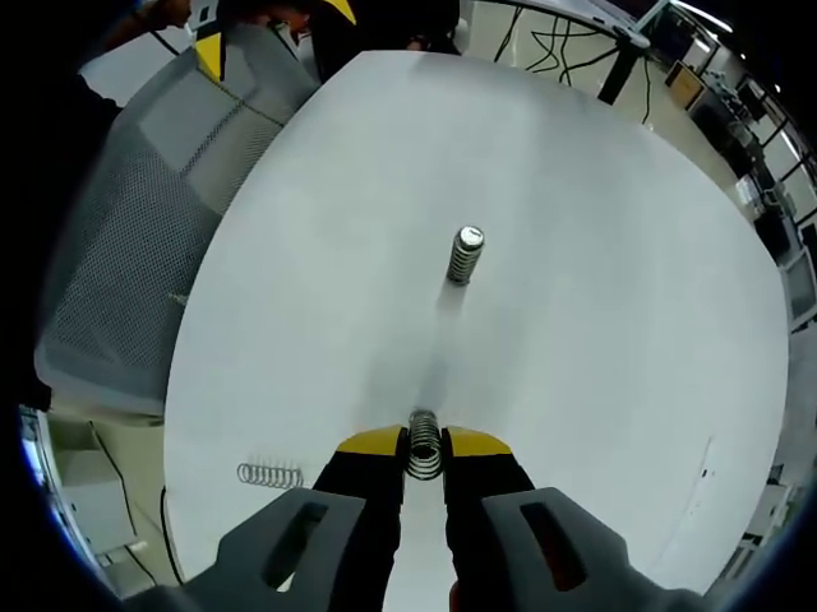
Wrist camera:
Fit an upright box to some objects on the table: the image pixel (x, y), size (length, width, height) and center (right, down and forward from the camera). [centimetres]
1. silver metal cylinder: [467, 244], [1.4, 1.4, 5.8], [3.1, -2.5, 15.2] cm

